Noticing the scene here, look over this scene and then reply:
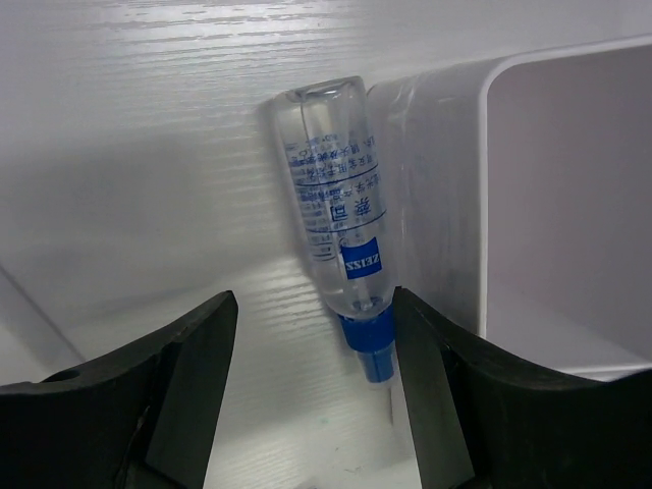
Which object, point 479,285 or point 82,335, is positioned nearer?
point 479,285

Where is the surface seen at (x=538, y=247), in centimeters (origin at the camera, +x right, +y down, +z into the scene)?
(11.2, 0.0, 21.4)

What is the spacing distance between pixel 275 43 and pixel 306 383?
0.15m

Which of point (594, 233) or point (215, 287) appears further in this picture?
point (594, 233)

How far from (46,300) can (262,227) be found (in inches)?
3.17

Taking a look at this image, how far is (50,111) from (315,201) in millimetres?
88

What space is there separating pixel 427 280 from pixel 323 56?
9.3 centimetres

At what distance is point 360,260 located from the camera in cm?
14.7

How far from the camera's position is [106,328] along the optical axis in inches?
5.98

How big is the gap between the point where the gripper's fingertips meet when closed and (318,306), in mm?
35

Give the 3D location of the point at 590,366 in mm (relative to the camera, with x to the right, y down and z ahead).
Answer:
(84, 38, 127)

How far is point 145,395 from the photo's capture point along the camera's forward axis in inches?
3.02

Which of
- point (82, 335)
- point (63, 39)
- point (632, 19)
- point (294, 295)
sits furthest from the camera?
point (632, 19)

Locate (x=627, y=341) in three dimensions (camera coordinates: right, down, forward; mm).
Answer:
(100, 32, 133)

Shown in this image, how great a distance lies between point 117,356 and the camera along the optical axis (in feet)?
0.29

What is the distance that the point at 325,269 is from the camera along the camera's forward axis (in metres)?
0.15

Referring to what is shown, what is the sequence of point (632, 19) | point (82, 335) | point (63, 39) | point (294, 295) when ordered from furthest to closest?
point (632, 19)
point (294, 295)
point (82, 335)
point (63, 39)

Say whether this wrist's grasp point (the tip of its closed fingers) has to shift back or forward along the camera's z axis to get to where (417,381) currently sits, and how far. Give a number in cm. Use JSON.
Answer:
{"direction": "back", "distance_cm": 3.8}

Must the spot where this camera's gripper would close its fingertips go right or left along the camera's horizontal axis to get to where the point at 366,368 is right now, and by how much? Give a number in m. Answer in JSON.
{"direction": "right", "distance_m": 0.022}

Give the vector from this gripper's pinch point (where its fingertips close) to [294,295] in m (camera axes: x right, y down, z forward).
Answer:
(-0.009, 0.002, 0.028)

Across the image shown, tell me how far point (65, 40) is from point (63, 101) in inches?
0.70

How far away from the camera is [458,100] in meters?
0.11

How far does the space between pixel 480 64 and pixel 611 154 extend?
113 millimetres

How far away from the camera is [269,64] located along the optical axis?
144mm

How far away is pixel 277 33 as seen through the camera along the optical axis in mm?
142

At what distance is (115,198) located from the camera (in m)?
0.14

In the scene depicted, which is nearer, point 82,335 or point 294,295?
point 82,335
